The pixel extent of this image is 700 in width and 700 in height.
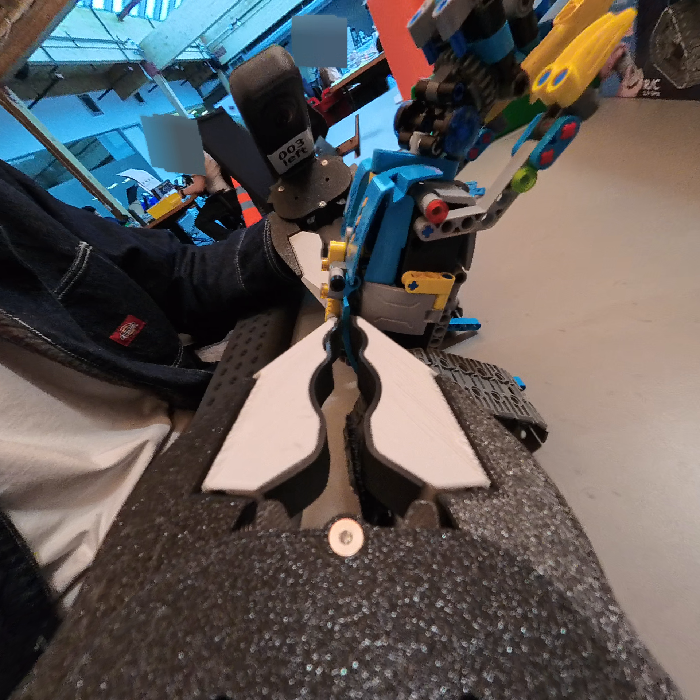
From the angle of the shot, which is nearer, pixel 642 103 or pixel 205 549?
pixel 205 549

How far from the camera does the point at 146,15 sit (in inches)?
189.31

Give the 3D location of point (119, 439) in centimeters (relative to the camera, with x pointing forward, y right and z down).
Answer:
(35.7, -28.1, 10.8)

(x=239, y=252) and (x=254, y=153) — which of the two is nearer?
(x=239, y=252)

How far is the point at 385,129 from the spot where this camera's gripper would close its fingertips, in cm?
104.9

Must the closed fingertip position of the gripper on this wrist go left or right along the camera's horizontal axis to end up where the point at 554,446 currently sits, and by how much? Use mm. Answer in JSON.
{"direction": "right", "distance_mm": 117}

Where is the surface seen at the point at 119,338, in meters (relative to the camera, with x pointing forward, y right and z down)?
(0.377, -0.296, -0.015)

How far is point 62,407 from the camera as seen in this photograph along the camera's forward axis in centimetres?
31.9

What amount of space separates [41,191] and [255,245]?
0.857 ft

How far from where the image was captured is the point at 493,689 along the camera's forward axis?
37 millimetres

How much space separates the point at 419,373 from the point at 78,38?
7.492m

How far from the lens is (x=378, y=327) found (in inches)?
5.95

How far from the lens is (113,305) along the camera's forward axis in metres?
0.373

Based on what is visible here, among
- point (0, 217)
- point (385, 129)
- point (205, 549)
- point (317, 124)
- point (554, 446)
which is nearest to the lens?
point (205, 549)

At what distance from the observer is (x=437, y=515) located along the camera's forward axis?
5.9 cm

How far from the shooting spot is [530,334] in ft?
0.724

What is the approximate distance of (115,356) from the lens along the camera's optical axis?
0.338 m

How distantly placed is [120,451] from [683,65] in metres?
0.747

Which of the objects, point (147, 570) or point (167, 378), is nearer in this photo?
point (147, 570)

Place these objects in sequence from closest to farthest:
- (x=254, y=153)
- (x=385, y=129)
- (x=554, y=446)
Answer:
(x=554, y=446)
(x=385, y=129)
(x=254, y=153)

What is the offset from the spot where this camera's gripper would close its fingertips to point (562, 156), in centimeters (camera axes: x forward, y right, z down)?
(21.3, 26.5, -22.5)

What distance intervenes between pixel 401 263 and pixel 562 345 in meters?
0.147

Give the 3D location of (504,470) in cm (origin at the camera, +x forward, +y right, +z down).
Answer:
(6.7, 3.5, 2.7)

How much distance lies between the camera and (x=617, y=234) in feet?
0.809

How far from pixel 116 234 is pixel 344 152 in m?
1.000

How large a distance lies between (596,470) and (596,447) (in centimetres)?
1.3

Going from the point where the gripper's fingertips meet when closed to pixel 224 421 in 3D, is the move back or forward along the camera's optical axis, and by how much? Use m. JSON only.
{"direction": "back", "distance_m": 0.073}
